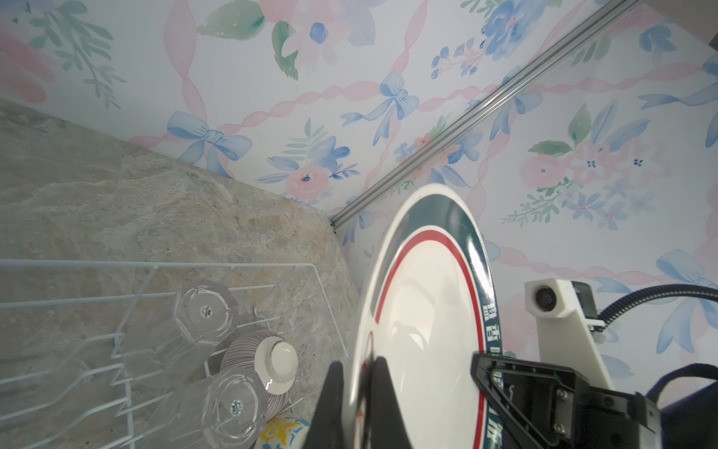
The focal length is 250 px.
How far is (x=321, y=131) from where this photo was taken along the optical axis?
1.884 feet

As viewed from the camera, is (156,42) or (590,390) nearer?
(590,390)

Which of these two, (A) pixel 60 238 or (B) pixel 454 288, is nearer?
(B) pixel 454 288

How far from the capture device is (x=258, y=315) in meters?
0.445

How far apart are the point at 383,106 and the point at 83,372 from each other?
62.8cm

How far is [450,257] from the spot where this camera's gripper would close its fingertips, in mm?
107

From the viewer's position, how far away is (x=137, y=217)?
0.362 metres

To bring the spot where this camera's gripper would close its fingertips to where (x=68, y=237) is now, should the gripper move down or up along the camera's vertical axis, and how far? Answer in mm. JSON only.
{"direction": "up", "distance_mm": 44}

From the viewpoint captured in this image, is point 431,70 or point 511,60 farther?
point 511,60

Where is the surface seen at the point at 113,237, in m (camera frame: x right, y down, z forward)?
(-0.312, 0.007, 0.326)

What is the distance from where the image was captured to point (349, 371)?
0.249 ft

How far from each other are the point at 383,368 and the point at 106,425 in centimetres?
32.0

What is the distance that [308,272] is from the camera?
2.039 ft

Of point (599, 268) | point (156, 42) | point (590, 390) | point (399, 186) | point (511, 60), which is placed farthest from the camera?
point (399, 186)

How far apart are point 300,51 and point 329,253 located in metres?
0.478

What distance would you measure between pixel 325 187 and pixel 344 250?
255mm

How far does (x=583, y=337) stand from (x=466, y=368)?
113 millimetres

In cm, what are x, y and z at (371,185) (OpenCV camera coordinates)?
(6.1, -14.2, 85.5)

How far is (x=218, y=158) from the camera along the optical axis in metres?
0.515

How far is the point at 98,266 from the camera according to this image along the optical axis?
29.7 centimetres

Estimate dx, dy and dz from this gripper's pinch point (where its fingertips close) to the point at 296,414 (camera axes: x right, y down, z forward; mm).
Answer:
(-88, 218, 298)

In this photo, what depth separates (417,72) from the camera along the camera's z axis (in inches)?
21.67

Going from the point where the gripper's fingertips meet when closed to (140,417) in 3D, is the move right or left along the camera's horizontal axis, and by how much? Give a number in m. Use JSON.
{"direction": "left", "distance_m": 0.223}

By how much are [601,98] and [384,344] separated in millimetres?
822

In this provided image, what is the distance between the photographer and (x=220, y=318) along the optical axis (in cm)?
26.5

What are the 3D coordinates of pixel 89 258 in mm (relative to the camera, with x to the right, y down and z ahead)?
(-311, 30, 296)

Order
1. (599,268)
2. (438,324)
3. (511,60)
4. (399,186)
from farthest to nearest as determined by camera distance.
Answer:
(399,186) > (511,60) > (599,268) > (438,324)
